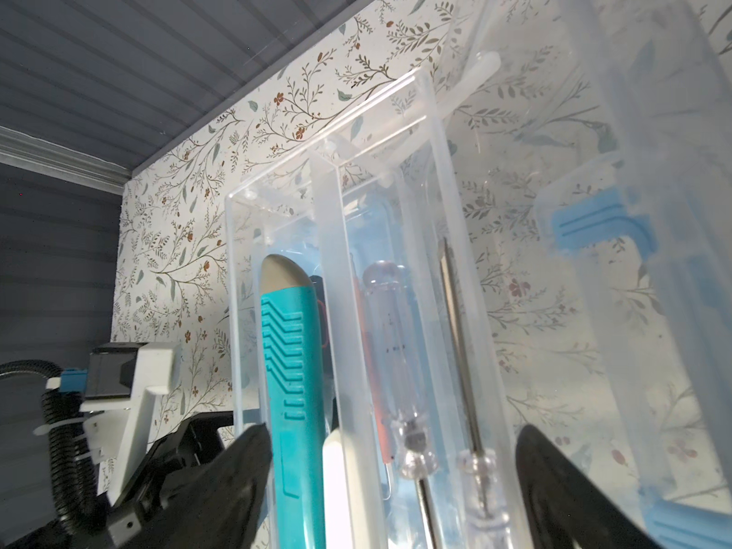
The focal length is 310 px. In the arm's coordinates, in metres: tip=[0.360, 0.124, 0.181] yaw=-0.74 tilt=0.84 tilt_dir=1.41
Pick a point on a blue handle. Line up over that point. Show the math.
Blue handle: at (287, 349)
Where the gripper would land: (502, 377)
Error right in the image ~ -0.064 m
Error up in the image ~ 0.024 m
Image right, in the arm's axes = (cos(yaw), sin(yaw)) = (cos(-0.74), sin(-0.74)) = (0.738, -0.674)
Image up, in the arm's axes = (-sin(yaw), cos(yaw)) = (0.674, 0.738)
Move = error right * image right + error up * image up = -0.064 * (0.738, -0.674) + 0.024 * (0.674, 0.738) = (-0.031, 0.061) m
Goal = tip + move = (0.360, 0.124) + (-0.031, 0.061) = (0.329, 0.185) m
Distance to move = sqrt((-0.031)**2 + 0.061**2) = 0.068 m
Lined up before the move (within 0.02 m)? 0.068 >= 0.02, so no
